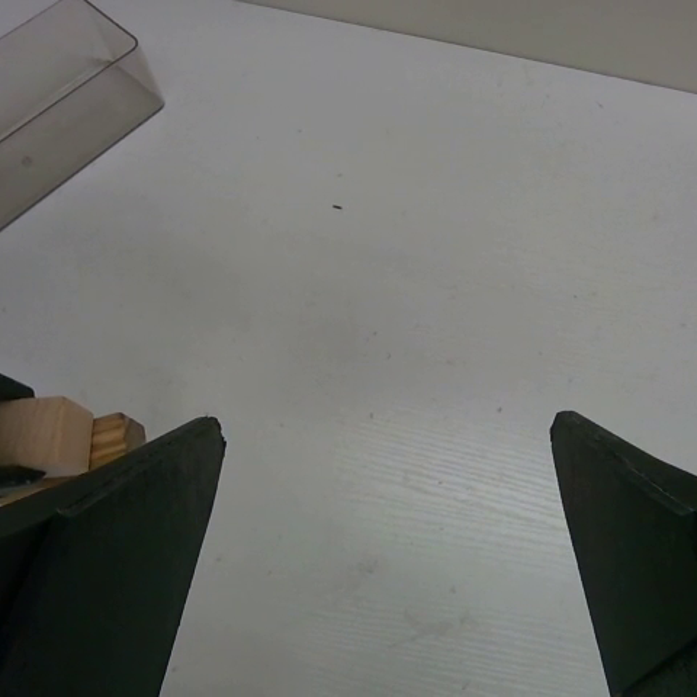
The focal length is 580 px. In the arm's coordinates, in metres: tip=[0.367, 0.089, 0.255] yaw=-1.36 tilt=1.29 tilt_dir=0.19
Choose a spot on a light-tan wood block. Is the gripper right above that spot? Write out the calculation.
Light-tan wood block: at (118, 434)
Spot straight below the gripper: (384, 532)
Error right in the picture: about -0.129 m
Error up in the picture: about 0.034 m
Picture right, in the arm's axes = (cos(yaw), sin(yaw)) = (cos(-1.36), sin(-1.36)) = (0.209, -0.978)
Picture up, in the arm's axes = (-sin(yaw), cos(yaw)) = (0.978, 0.209)
Move = error right * picture right + error up * picture up = -0.129 * (0.209, -0.978) + 0.034 * (0.978, 0.209) = (0.006, 0.133) m
New position = tip + move = (0.367, 0.089) + (0.006, 0.133) = (0.373, 0.222) m
Distance to move = sqrt(0.006^2 + 0.133^2) = 0.133 m
Lined up (within 0.02 m)? 0.133 >= 0.02, so no
